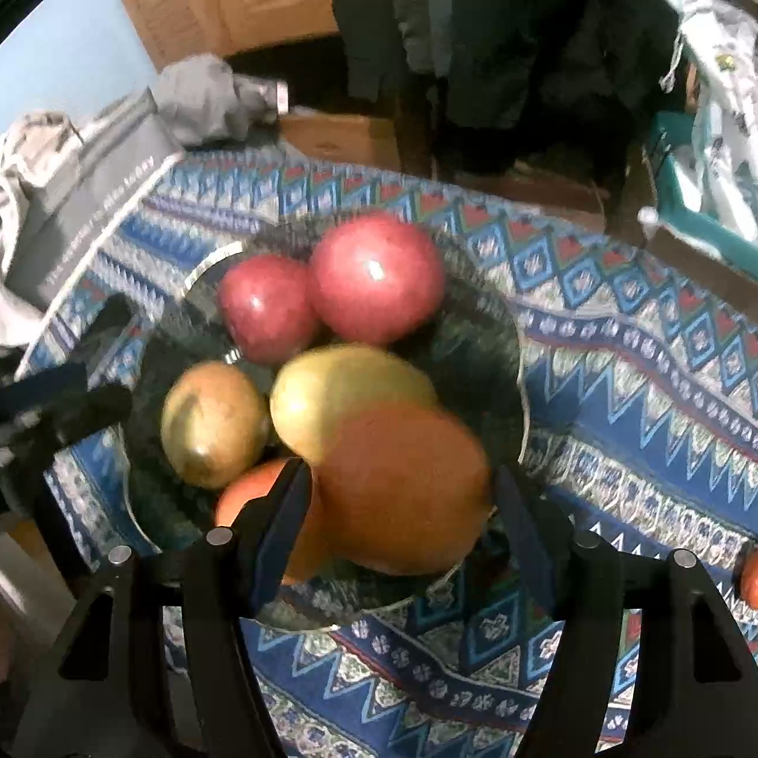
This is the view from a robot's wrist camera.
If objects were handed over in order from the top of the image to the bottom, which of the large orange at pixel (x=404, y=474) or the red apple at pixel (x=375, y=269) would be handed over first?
the red apple
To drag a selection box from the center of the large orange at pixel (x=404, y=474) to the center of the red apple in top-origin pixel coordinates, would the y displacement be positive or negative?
negative
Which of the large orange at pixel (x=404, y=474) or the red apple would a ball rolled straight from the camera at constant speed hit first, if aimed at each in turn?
the large orange
